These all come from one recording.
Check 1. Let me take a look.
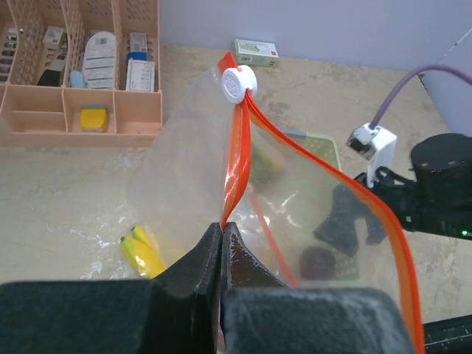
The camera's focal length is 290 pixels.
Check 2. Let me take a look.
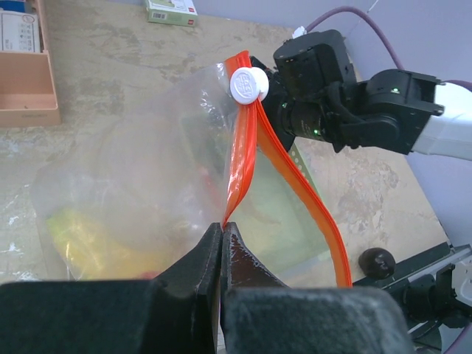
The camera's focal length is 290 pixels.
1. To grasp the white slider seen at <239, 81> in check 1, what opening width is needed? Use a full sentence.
The breadth of the white slider seen at <239, 81> in check 1 is about 1.5 cm.
